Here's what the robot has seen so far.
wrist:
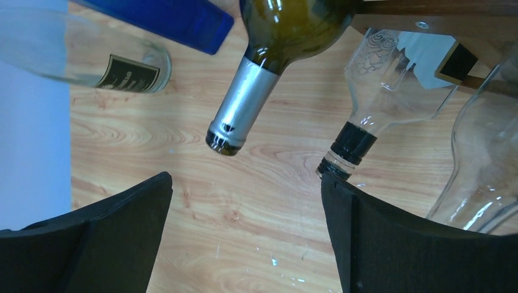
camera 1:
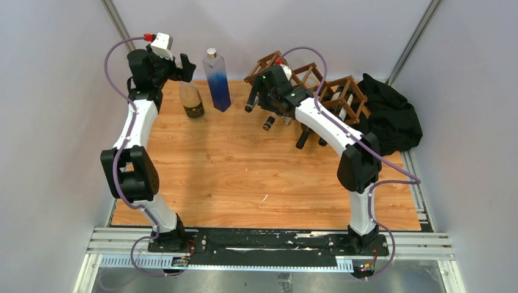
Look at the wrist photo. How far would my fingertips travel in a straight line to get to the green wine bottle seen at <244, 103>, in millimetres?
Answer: 56
